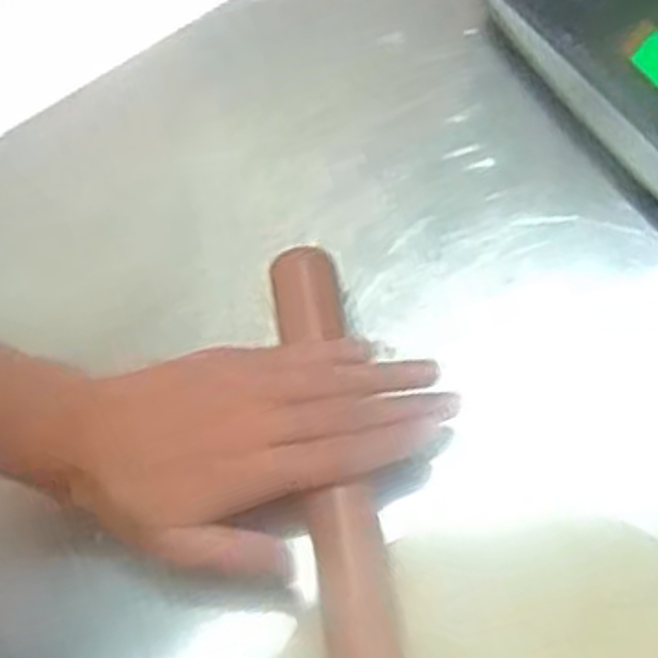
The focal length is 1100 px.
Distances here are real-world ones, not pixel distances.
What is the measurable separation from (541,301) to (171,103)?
0.234 meters

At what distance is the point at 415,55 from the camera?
0.601 meters

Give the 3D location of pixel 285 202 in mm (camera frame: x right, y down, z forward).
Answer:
(-22, -67, 587)

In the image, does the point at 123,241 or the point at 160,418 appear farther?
the point at 123,241

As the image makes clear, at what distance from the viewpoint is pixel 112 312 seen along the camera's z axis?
574 mm

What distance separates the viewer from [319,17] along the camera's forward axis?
2.027 feet

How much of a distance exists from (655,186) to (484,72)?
0.394 feet

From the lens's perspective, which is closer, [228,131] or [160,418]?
[160,418]

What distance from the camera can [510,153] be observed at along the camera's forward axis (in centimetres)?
57.2

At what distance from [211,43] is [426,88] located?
0.126m

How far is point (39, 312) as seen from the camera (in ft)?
1.900

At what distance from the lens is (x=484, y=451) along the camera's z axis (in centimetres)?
55.0

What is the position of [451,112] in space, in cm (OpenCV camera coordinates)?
(6.6, -11.7, 58.7)

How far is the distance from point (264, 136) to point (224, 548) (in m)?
0.232

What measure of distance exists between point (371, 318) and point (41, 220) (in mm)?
184

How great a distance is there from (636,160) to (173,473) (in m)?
0.268

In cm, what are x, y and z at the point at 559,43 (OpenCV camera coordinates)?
(11.7, -14.6, 54.7)

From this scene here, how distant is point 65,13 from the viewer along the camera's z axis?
162.9 centimetres

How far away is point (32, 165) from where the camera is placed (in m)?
0.621

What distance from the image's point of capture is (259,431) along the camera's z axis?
491 mm
